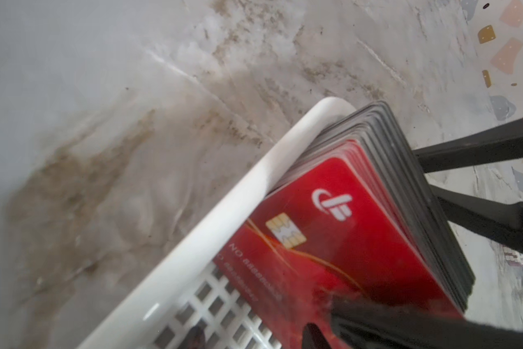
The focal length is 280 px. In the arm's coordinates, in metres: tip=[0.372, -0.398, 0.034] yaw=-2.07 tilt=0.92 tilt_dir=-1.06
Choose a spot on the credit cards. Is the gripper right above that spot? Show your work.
Credit cards: pixel (333, 252)
Going straight down, the gripper lands at: (234, 332)
Offset right in the image ≈ 0.007 m
Offset up in the image ≈ 0.028 m
Image right, in the arm's axes = (cos(yaw), sin(yaw)) = (cos(-2.07), sin(-2.07)) = (-0.479, -0.878)
Image up, in the arm's axes = (-sin(yaw), cos(yaw)) = (0.878, -0.479)
Move = offset right × image right + offset up × image up = 0.007 × (-0.479, -0.878) + 0.028 × (0.878, -0.479) = (0.021, -0.020) m
Goal = tip + move = (0.372, -0.398) + (0.021, -0.020) = (0.393, -0.418) m
Distance to move = √(0.021² + (-0.020)²) = 0.029 m
Lined up (within 0.02 m)? 0.029 ≥ 0.02, so no
